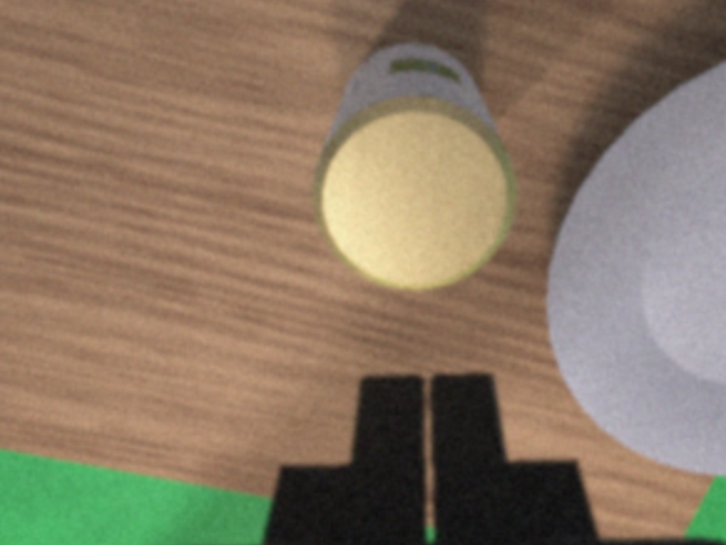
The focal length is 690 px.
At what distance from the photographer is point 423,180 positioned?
0.214m

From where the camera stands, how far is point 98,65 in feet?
1.069

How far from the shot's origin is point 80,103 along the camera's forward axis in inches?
13.16

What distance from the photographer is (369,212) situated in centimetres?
22.0

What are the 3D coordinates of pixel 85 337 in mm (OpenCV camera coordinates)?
(-148, 34, 392)

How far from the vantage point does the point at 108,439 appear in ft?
1.385

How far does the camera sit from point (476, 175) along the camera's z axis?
0.212m

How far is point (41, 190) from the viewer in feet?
1.165

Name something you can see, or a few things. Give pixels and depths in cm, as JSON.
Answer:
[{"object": "can", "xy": [413, 172], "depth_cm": 21.3}]

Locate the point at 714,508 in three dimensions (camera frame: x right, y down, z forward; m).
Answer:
(0.222, 0.148, 0.427)

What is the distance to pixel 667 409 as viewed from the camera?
14.98 inches
